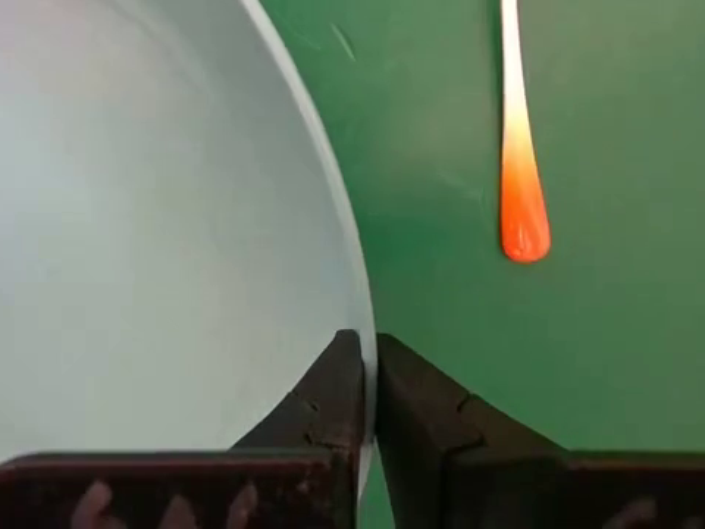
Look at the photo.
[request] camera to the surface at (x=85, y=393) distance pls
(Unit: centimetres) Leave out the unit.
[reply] 15.2
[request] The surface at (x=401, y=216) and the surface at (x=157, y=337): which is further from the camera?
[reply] surface at (x=401, y=216)
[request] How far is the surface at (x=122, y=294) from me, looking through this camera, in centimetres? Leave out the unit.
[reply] 14.4
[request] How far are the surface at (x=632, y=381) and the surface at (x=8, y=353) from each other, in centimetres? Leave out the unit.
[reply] 24.4
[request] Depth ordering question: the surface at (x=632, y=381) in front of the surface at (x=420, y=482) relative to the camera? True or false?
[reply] False
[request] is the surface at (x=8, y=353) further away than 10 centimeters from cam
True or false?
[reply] True
